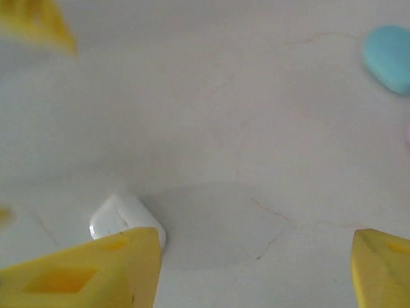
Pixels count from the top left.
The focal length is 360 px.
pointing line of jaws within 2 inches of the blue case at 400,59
No.
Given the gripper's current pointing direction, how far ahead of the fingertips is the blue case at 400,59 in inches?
Looks like 7.7 inches.
